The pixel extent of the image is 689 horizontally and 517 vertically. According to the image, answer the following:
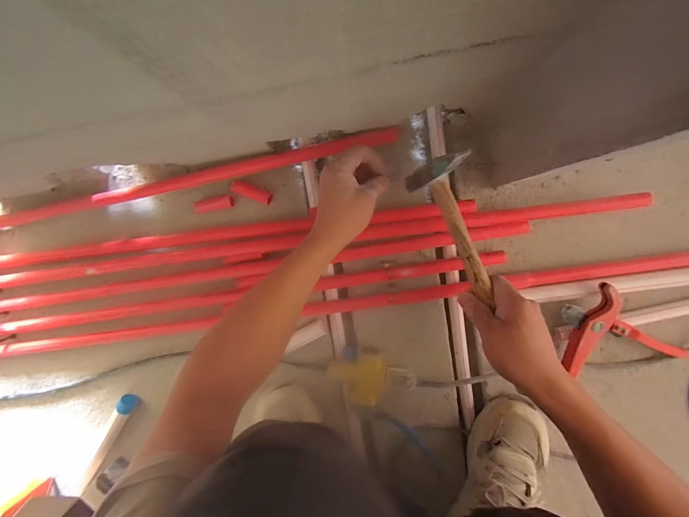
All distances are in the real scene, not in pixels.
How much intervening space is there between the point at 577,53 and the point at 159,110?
362 mm

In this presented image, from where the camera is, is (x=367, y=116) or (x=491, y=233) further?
(x=491, y=233)

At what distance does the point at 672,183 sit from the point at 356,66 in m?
0.495

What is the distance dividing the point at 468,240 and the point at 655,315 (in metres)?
0.335

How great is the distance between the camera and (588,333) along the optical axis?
1.428 ft

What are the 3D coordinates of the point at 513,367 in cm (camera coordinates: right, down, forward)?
(18.1, 11.7, 33.2)

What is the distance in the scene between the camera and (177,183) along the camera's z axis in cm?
48.2

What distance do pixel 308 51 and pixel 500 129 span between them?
288 mm

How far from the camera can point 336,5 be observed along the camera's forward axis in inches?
7.36

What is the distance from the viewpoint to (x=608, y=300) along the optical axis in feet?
1.388

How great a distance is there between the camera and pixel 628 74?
21.5 cm

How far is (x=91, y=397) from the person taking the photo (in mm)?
557

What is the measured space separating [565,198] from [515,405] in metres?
0.316

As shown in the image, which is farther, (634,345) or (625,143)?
(634,345)

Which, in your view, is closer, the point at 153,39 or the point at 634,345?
the point at 153,39

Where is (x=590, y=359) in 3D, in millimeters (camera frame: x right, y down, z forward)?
(385, 159, 487)

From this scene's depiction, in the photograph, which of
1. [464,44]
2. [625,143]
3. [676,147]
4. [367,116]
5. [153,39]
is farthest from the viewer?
[676,147]

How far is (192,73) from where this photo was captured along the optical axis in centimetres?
23.1

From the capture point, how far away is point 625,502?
0.294 m

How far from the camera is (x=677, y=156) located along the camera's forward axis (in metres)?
0.437

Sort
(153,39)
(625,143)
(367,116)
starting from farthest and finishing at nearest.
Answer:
(367,116) → (625,143) → (153,39)

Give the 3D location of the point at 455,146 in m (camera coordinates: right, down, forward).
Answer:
(0.165, -0.165, 0.464)

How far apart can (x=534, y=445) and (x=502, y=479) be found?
0.223ft
